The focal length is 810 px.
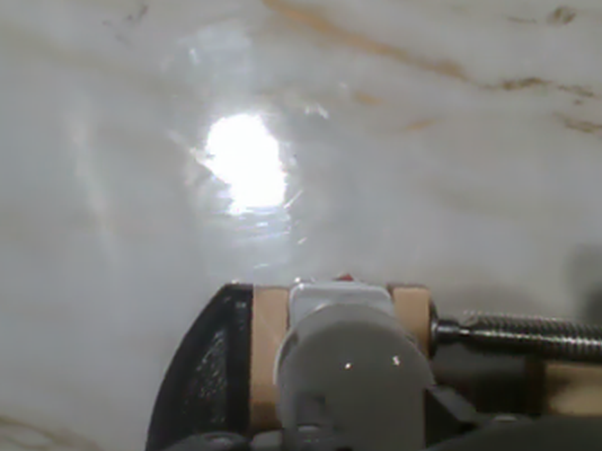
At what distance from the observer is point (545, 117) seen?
0.359 meters

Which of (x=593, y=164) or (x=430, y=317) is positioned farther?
(x=593, y=164)

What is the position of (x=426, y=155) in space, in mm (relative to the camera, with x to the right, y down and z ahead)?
(54, -30, 357)

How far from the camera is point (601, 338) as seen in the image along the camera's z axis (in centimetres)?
33.6

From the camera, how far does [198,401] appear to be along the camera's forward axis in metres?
0.330

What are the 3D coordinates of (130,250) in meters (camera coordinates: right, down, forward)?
(-0.075, 0.011, 0.351)

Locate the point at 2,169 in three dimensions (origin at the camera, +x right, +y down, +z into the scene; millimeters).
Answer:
(-131, -25, 350)

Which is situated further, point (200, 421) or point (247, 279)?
point (247, 279)

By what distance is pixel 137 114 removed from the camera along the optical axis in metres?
0.353

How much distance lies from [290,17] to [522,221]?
5.26 inches

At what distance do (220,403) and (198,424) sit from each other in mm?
12

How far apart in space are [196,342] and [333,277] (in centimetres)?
6.7

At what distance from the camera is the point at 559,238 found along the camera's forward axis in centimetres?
35.8

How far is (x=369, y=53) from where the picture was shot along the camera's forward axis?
1.169 feet

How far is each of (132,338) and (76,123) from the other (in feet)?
0.322

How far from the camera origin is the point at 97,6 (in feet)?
1.157

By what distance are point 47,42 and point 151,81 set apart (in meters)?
0.050

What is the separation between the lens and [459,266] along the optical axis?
0.356m

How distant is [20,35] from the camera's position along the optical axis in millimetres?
351

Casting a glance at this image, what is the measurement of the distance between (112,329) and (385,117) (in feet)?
0.495

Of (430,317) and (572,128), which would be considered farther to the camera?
(572,128)
